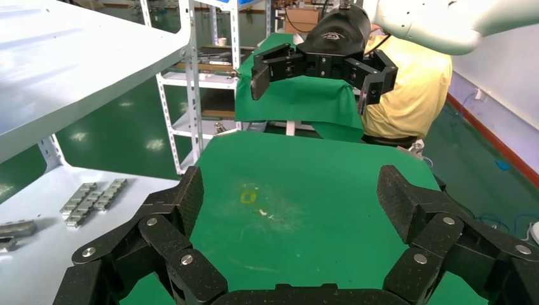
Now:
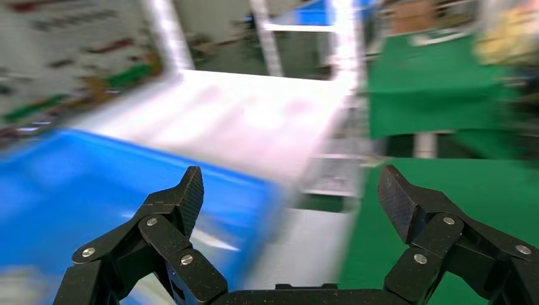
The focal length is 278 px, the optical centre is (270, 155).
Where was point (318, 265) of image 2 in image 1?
hidden
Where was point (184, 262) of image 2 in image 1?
on the gripper
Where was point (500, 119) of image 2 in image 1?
[342, 116]
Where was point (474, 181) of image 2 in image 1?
[293, 151]
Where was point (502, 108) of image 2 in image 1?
[343, 107]
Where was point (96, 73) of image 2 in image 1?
out of view
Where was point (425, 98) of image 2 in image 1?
[287, 89]
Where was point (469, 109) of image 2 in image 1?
[321, 104]
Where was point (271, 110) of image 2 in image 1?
[76, 43]
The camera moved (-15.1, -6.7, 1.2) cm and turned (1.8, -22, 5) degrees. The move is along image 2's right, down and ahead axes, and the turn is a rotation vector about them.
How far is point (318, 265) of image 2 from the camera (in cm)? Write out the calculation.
In image 1: hidden, so can't triangulate
Depth by eye ~ 67.6 cm
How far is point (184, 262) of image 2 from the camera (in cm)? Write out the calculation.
In image 1: it moves with the camera, so can't triangulate
Depth by eye ~ 8.8 cm
